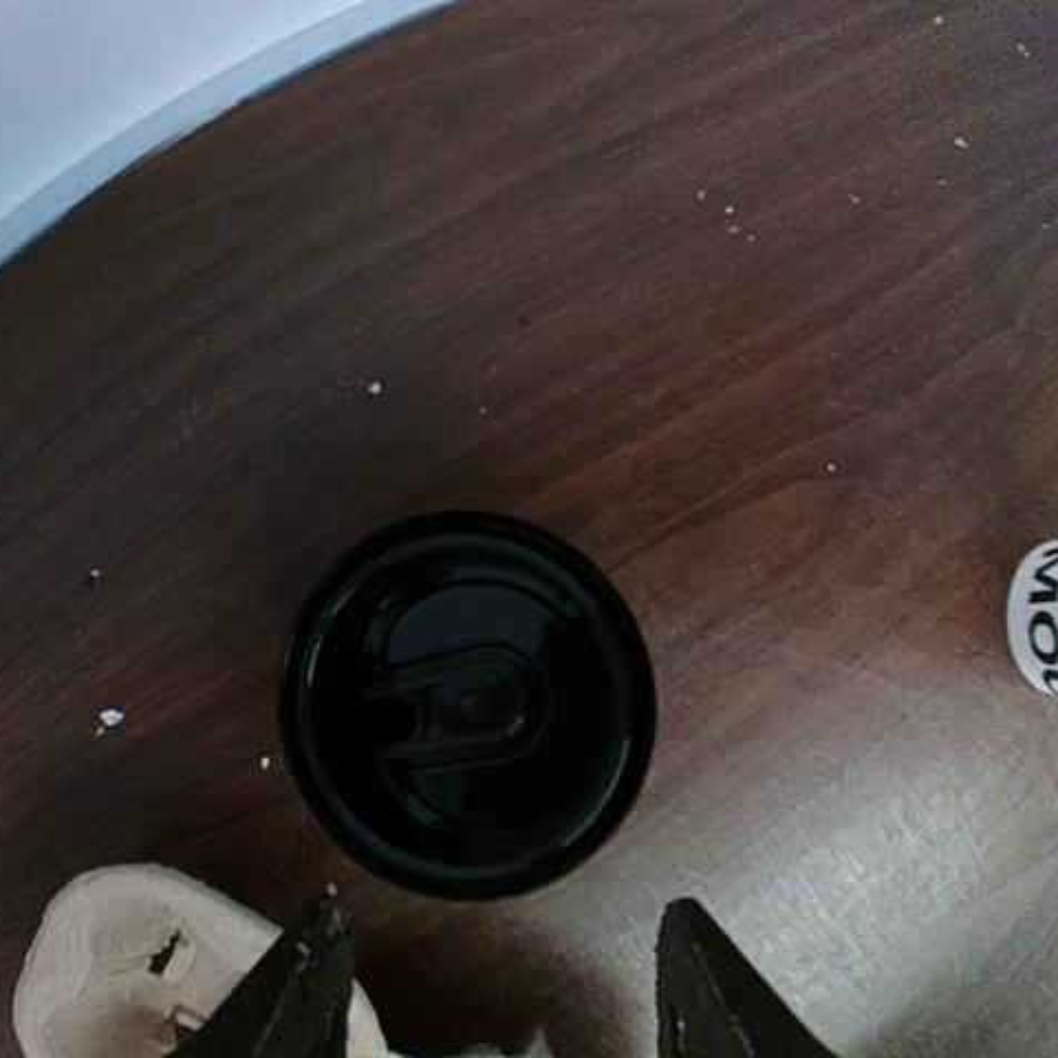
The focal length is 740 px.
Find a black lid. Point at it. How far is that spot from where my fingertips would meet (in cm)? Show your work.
Where the fingertips would meet: at (506, 935), depth ≈ 9.3 cm
Black lid: at (470, 682), depth ≈ 18.0 cm
Forward = object depth - fingertip depth = 18.0 - 9.3 = 8.7 cm
Right of the fingertips ≈ -0.8 cm
Down from the fingertips ≈ -2.1 cm
Distance = sqrt(forward^2 + right^2 + down^2) = sqrt(8.7^2 + (-0.8)^2 + (-2.1)^2) = 9.0 cm
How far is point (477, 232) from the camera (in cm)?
23.8
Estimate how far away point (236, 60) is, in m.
0.245
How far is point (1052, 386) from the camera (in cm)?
24.4
